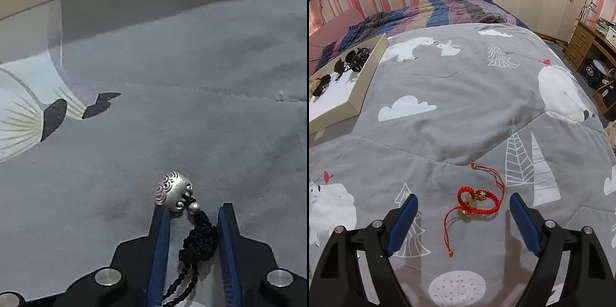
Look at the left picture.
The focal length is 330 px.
Is distance camera to the silver bead at 173,190 smaller than 7.4 centimetres?
no

Checking: how far is the surface at 8,4 from my camera right now in centimetres?
15.1 centimetres

Is the surface at 167,218 further back in the scene than the surface at 24,99?
no

